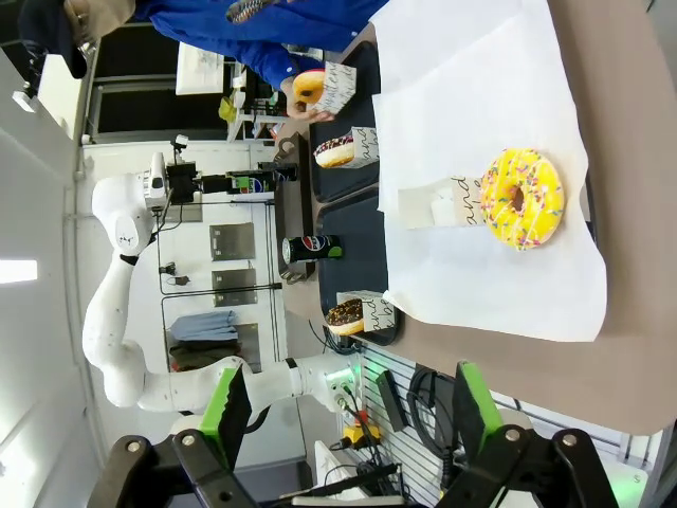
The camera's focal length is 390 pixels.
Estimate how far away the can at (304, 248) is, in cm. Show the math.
Real span ≈ 10.8 cm
Endpoints: (282, 250), (340, 247)
Span in pixels = √((340 − 282)² + (250 − 247)²) = 58 px
Depth = focal length × real span ÷ span in pixels = 390 × 10.8 ÷ 58 = 72.6 cm
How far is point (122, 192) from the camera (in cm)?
67.3
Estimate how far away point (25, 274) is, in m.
2.036
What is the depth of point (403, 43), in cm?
47.0
